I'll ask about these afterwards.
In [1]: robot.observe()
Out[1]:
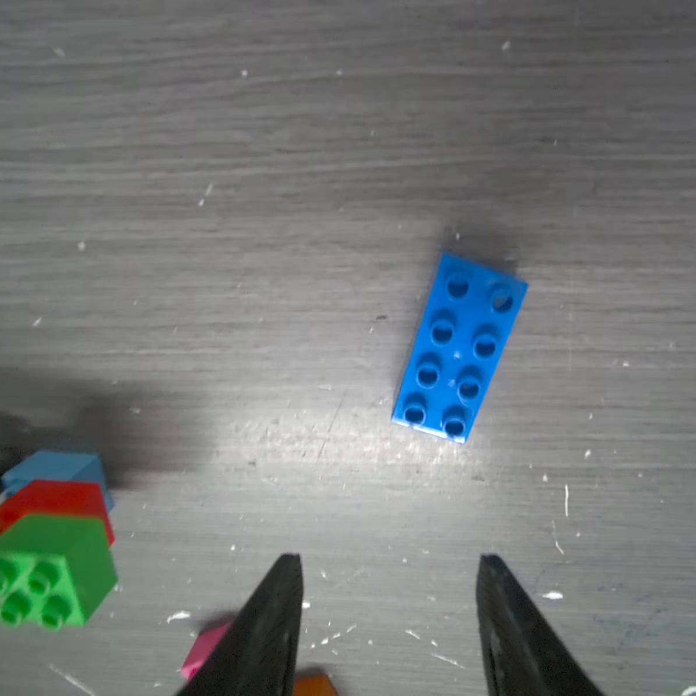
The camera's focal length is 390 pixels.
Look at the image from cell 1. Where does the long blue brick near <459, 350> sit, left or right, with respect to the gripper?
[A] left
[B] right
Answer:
[B] right
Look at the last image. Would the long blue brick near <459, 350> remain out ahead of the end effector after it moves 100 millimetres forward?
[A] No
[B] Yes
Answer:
[A] No
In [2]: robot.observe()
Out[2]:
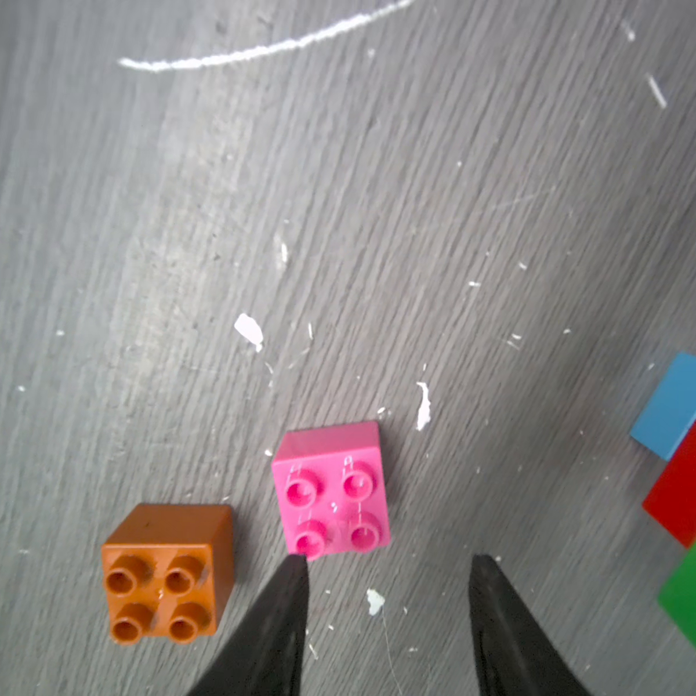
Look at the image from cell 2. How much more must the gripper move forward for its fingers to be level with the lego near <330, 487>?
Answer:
22 millimetres
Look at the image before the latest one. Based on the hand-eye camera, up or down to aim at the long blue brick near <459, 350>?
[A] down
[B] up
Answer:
[B] up
